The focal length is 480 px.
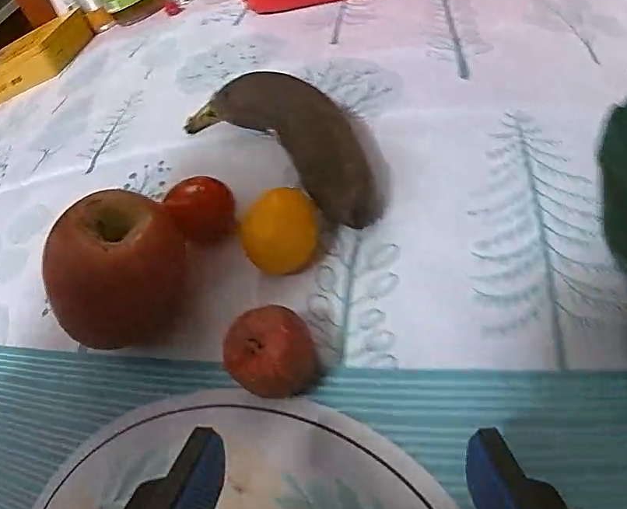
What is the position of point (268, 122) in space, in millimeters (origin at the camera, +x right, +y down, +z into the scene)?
(-23, -68, 236)

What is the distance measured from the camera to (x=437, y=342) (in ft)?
0.534

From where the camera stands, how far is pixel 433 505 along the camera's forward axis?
0.129m

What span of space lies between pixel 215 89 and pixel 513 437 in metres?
0.287

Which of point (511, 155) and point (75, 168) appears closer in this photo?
point (511, 155)

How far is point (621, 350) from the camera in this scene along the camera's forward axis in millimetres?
141

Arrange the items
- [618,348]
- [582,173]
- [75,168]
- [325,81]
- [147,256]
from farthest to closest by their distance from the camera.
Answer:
[75,168]
[325,81]
[582,173]
[147,256]
[618,348]

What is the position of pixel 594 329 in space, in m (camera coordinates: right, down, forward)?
(0.101, 0.025, 0.149)

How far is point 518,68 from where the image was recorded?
0.831 feet

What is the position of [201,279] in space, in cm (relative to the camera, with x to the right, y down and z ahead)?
(-5.1, 1.1, 21.0)

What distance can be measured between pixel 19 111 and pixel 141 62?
0.180 metres

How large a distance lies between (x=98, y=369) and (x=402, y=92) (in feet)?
0.708

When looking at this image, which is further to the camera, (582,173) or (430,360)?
(582,173)

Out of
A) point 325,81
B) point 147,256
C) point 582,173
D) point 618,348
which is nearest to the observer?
point 618,348

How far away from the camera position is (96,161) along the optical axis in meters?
0.307

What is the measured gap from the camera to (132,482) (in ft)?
0.520

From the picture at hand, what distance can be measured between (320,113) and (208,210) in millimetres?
68

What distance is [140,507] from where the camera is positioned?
0.082 m

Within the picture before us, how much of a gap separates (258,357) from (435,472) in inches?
2.68

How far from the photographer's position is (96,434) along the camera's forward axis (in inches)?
6.90

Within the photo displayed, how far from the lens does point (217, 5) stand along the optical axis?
1.451ft

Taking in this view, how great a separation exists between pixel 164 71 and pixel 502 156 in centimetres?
28.6

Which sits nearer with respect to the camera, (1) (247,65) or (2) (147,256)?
(2) (147,256)
